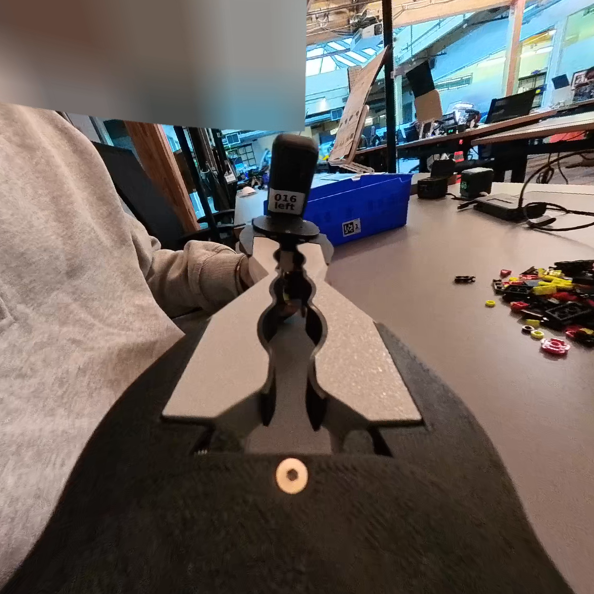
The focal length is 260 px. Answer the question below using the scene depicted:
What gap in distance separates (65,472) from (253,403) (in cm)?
13.0

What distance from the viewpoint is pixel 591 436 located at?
6.16 inches

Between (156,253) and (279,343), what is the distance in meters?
0.263

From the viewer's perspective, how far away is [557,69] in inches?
197.30

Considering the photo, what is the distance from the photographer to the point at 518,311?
260 mm

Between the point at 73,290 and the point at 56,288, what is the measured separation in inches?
0.56

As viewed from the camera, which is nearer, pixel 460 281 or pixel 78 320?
pixel 78 320

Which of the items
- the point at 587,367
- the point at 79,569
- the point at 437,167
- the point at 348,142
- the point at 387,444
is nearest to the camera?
the point at 79,569

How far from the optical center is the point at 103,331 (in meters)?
0.221

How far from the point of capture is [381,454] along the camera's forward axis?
2.43 inches

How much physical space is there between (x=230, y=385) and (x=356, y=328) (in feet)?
0.151

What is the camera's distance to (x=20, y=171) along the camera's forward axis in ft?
0.664

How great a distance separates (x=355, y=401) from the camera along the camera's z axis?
0.068 metres

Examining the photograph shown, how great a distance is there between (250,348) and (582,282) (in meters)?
0.344

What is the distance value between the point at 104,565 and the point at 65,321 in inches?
8.58

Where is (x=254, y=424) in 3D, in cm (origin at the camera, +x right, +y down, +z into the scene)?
(-1.2, 3.5, 7.3)

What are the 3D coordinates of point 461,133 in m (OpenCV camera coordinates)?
(1.294, -1.290, 2.080)

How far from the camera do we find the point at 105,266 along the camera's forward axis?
0.854 ft

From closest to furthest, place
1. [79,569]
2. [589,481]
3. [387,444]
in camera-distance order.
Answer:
[79,569]
[387,444]
[589,481]

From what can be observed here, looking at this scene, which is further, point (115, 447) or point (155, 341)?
point (155, 341)

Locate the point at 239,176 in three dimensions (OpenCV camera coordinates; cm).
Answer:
(-83.1, -173.6, 375.4)

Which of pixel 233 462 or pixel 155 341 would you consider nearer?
pixel 233 462

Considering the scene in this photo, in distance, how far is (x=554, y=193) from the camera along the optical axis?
55.5cm
